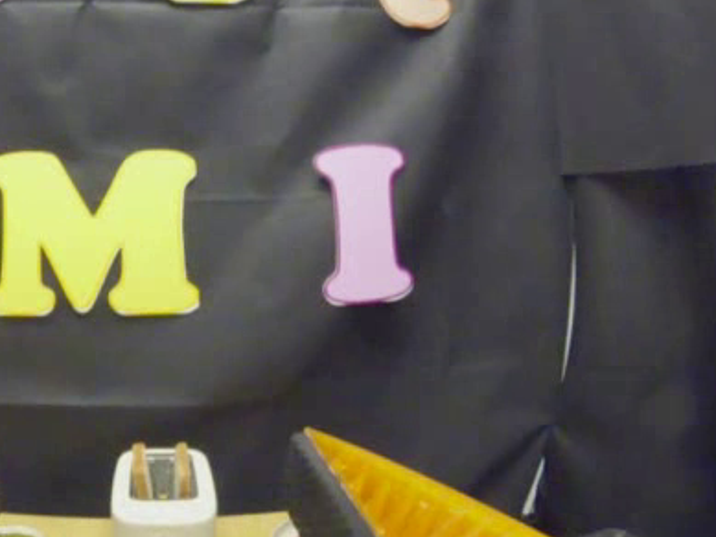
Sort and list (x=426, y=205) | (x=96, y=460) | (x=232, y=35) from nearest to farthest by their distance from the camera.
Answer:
1. (x=96, y=460)
2. (x=232, y=35)
3. (x=426, y=205)

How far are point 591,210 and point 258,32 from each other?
0.78 meters

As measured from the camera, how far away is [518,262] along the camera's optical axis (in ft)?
3.86

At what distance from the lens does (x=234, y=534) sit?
814 mm

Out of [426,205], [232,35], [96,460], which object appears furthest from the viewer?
[426,205]

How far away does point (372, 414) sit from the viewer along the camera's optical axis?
3.519 ft

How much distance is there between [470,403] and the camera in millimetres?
1145

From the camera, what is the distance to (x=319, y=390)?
1.03 metres

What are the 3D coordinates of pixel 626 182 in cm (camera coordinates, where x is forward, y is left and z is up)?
(108.6, -55.8, 16.7)

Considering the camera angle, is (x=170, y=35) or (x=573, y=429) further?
(x=573, y=429)

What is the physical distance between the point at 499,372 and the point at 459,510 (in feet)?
3.61

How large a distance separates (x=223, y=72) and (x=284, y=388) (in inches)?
25.31

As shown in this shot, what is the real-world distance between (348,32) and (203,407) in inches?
32.62

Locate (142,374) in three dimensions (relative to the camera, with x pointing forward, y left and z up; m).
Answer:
(0.916, 0.345, -0.205)

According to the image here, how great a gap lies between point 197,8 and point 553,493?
4.348 ft

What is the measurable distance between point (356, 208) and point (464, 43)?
48.2cm

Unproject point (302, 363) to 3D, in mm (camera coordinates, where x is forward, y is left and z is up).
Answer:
(1018, 89, -186)

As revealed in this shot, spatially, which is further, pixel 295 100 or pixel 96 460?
pixel 295 100

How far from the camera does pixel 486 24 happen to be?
119.3 centimetres

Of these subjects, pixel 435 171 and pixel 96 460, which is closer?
pixel 96 460

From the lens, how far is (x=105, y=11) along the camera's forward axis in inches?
34.94

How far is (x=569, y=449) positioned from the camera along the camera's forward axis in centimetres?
114.0

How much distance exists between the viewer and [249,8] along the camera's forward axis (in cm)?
100.0
